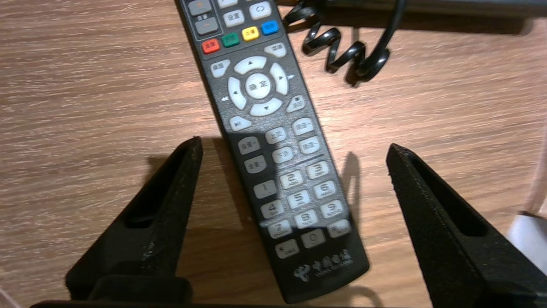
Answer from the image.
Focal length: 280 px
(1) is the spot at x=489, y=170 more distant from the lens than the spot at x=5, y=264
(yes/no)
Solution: Yes
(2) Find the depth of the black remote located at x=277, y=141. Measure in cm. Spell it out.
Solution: Fifteen centimetres
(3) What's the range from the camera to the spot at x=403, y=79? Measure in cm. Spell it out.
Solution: Seventeen centimetres
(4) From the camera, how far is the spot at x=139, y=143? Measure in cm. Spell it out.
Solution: Fifteen centimetres
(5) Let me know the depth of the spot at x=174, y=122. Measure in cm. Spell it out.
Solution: Sixteen centimetres
